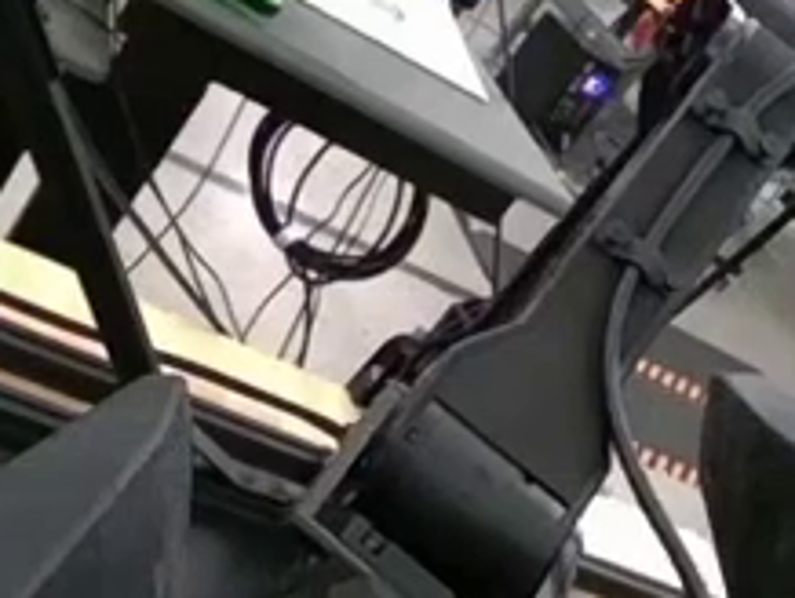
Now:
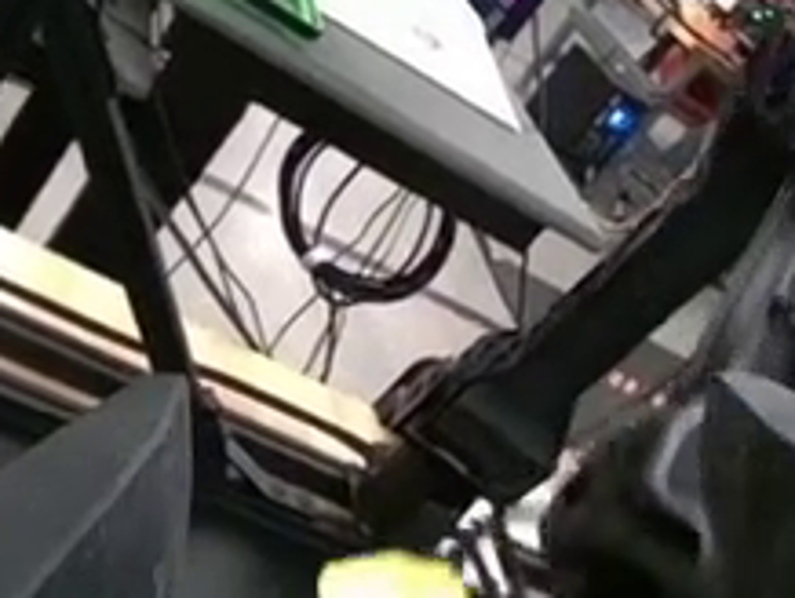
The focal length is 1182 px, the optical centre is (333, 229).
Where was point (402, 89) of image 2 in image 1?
[366, 62]
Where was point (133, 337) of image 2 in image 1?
[89, 325]
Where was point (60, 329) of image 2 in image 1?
[15, 322]
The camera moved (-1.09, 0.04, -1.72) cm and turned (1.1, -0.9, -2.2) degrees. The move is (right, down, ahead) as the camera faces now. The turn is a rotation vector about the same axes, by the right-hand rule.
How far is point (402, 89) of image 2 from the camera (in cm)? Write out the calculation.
Same point in image 1: (366, 62)
Lens distortion: small
Without the rotation = (366, 62) rotated by (-1.1, 0.9, 2.2) degrees = (390, 87)
Parallax in x = 390 - 402 = -12 px
Pixels from centre = 390 - 333 = 57 px
Depth = (focal length * move right - pixels from centre * move ahead) / parallax = (1182 * (-1.09) - 57 * (-1.72)) / (-12) = (-1288.38 - (-98.04)) / (-12) = -1190.34 / (-12) = 99.2 cm
